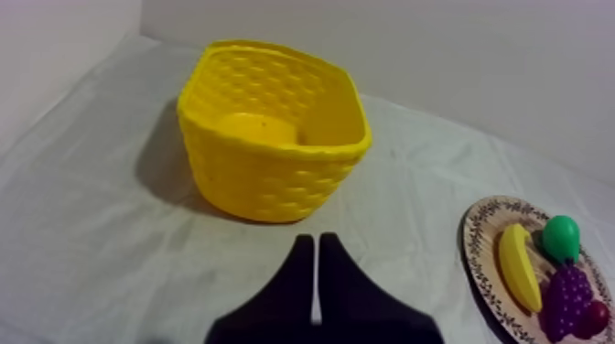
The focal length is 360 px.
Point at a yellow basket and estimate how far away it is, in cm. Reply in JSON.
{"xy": [274, 122], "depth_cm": 51.6}
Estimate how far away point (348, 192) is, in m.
0.450
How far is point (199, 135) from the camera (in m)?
0.294
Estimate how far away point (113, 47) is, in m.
0.553
